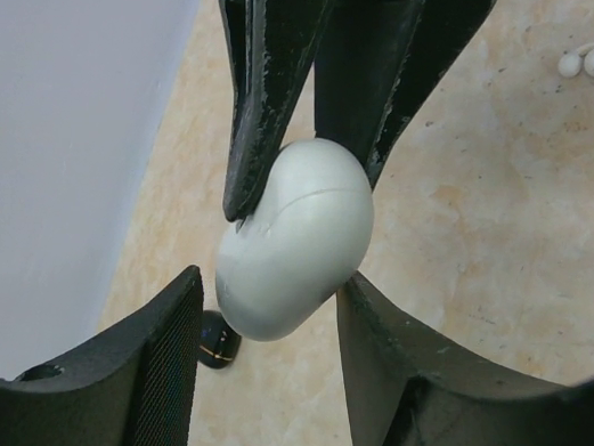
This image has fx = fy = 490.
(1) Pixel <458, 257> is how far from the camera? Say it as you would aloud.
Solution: Three hundred eleven millimetres.
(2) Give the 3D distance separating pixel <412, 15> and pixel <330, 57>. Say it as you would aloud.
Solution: Twenty-three millimetres.
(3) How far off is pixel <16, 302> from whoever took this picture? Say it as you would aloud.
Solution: Five hundred sixty-five millimetres.
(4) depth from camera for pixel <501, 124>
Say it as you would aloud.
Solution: Three hundred seventeen millimetres.
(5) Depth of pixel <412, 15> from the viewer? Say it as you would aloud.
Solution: One hundred nineteen millimetres.
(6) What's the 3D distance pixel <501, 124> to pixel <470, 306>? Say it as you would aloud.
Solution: One hundred sixteen millimetres.
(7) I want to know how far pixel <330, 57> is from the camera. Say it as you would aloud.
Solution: One hundred thirty-one millimetres.
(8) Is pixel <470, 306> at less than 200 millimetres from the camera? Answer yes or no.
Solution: No.
